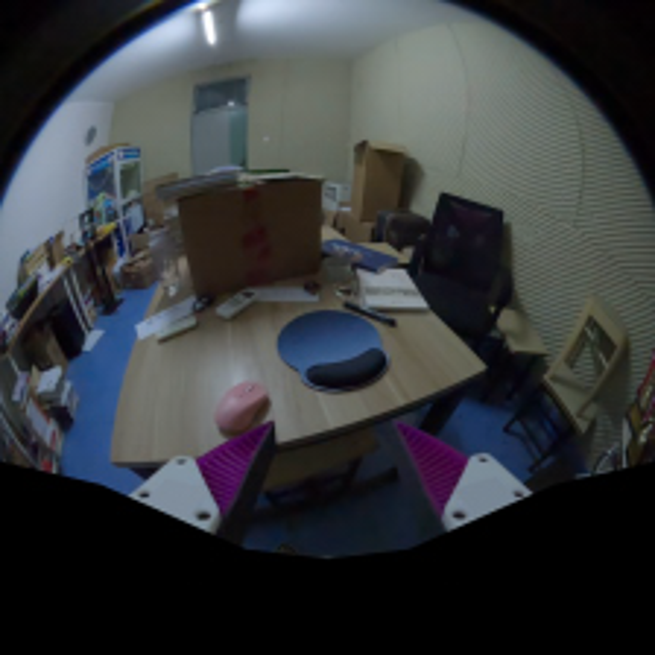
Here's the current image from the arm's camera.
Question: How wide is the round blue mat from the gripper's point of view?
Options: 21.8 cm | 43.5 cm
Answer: 21.8 cm

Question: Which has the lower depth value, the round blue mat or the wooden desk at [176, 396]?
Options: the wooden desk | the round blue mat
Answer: the wooden desk

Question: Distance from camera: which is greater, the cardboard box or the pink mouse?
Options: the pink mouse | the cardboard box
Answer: the cardboard box

